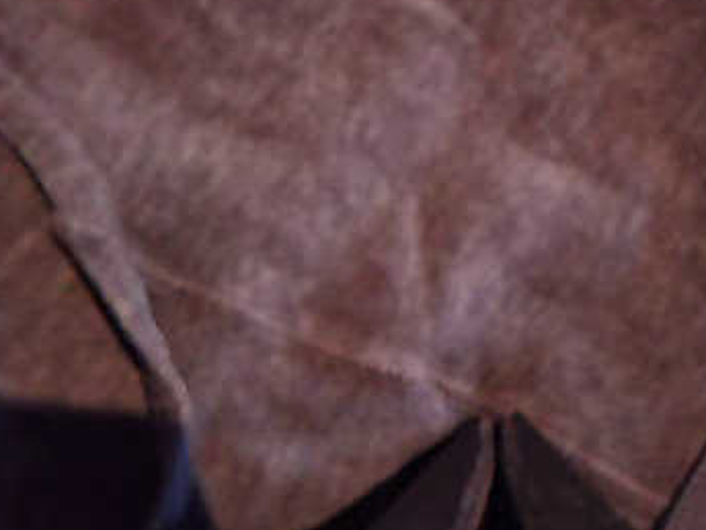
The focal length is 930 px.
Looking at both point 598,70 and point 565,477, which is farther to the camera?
point 598,70

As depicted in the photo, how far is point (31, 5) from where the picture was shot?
4.98 inches

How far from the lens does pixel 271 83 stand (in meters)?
0.130

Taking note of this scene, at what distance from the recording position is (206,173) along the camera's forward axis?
0.414 ft

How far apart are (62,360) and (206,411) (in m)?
0.019

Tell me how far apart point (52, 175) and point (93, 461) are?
0.036m

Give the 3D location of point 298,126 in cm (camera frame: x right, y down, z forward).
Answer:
(-0.7, -1.9, 12.9)

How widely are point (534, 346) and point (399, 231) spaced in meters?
0.026

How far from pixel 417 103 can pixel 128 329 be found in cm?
5.0

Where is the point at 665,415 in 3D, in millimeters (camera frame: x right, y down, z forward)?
(47, 23, 137)

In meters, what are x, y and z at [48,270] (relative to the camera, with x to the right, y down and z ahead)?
(-0.038, 0.001, 0.123)

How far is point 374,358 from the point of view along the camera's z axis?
128 millimetres

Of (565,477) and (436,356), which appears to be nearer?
(565,477)

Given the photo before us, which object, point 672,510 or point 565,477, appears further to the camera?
point 672,510

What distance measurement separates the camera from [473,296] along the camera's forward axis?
132 mm

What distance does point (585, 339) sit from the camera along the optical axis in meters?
0.136

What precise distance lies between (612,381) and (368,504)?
0.041 m

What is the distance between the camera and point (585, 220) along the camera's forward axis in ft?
0.449

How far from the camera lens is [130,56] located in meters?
0.128

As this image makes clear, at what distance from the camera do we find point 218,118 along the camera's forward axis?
0.128 meters
